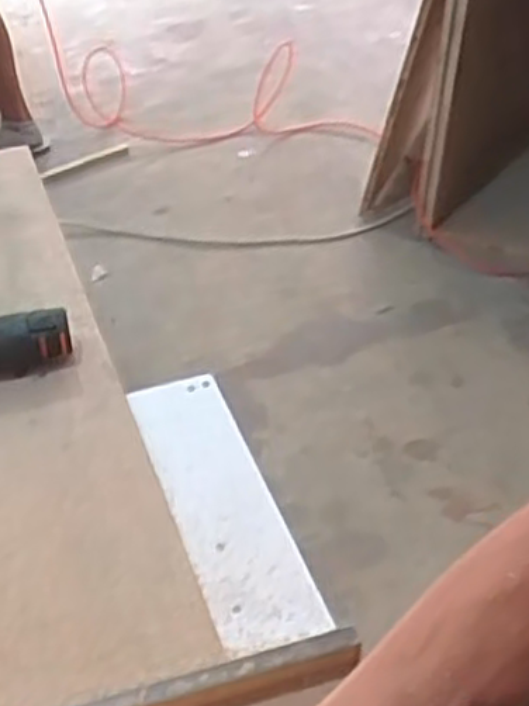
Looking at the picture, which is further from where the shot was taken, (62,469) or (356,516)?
(356,516)

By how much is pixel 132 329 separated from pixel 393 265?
2.042ft

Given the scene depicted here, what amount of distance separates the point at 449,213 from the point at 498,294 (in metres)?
0.24

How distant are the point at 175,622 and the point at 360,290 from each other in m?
1.57

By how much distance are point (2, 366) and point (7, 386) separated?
0.02 meters

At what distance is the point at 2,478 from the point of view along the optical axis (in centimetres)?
79.8

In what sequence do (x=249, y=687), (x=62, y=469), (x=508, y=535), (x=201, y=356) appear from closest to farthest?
(x=508, y=535) < (x=249, y=687) < (x=62, y=469) < (x=201, y=356)

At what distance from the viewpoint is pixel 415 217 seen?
2.37 meters

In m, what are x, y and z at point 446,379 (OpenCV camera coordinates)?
(0.367, 0.057, 2.025)

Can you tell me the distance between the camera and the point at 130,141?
2.63 m

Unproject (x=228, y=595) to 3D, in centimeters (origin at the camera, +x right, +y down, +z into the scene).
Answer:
(-2.8, 18.4, 71.9)

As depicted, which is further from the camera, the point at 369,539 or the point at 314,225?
the point at 314,225

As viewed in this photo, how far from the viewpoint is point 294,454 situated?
73.66 inches

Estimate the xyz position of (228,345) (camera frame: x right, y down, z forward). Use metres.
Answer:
(-0.081, -0.014, 2.093)

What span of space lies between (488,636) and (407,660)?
0.04 meters

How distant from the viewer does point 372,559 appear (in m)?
1.67

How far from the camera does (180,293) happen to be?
7.150 feet

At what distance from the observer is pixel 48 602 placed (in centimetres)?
71.4

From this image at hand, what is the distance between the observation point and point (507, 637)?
0.43m

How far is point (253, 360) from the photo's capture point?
2.05 metres

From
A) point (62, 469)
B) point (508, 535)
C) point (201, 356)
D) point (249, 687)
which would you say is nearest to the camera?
point (508, 535)

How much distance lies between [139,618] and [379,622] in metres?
0.92
